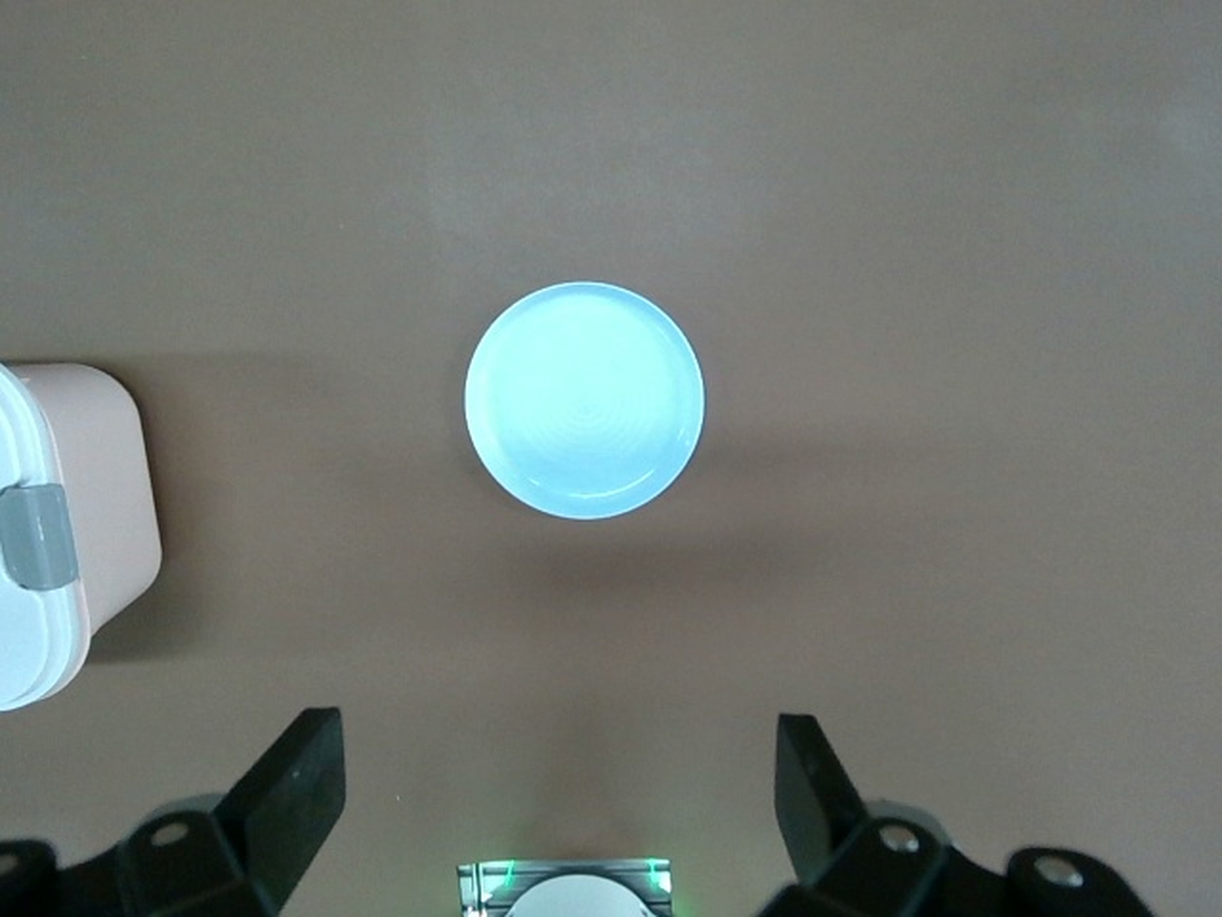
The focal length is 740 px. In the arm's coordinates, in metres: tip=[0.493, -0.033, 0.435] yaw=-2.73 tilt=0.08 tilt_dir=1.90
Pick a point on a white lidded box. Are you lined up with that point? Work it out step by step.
White lidded box: at (60, 535)
Going straight down, the gripper lands at: (600, 431)
Gap right in the image ≈ -0.333 m
Gap up in the image ≈ -0.038 m
Image right, in the arm's axes = (cos(yaw), sin(yaw)) = (cos(-2.73), sin(-2.73)) = (-0.916, -0.400)
Image up, in the arm's axes = (-sin(yaw), cos(yaw)) = (0.400, -0.916)
Move = gap right * image right + gap up * image up = -0.333 * (-0.916, -0.400) + (-0.038) * (0.400, -0.916) = (0.290, 0.168) m
New position = tip + move = (0.493, -0.033) + (0.290, 0.168) = (0.783, 0.135) m
Length of the move = sqrt(0.290^2 + 0.168^2) = 0.335 m
Lined up (within 0.02 m)? 0.335 >= 0.02, so no
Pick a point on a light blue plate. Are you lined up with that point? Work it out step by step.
Light blue plate: at (585, 400)
Going straight down, the gripper lands at: (600, 431)
Gap right in the image ≈ -0.012 m
Gap up in the image ≈ 0.025 m
Image right, in the arm's axes = (cos(yaw), sin(yaw)) = (cos(-2.73), sin(-2.73)) = (-0.916, -0.400)
Image up, in the arm's axes = (-sin(yaw), cos(yaw)) = (0.400, -0.916)
Move = gap right * image right + gap up * image up = -0.012 * (-0.916, -0.400) + 0.025 * (0.400, -0.916) = (0.021, -0.018) m
New position = tip + move = (0.493, -0.033) + (0.021, -0.018) = (0.514, -0.051) m
Length of the move = sqrt(0.021^2 + (-0.018)^2) = 0.028 m
Lined up (within 0.02 m)? 0.028 >= 0.02, so no
